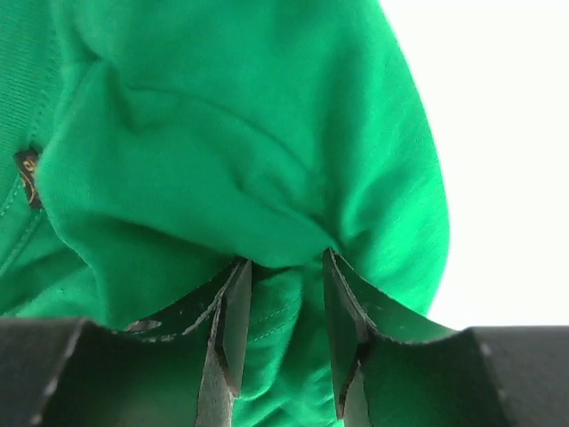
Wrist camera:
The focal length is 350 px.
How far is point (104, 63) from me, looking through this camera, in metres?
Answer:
About 0.109 metres
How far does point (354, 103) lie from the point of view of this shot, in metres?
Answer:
About 0.121 metres
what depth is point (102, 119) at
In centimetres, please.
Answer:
About 11.0 centimetres
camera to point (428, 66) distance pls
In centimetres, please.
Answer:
About 13.9 centimetres
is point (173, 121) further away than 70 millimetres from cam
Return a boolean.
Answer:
True
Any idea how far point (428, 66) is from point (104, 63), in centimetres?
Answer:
About 11.9 centimetres
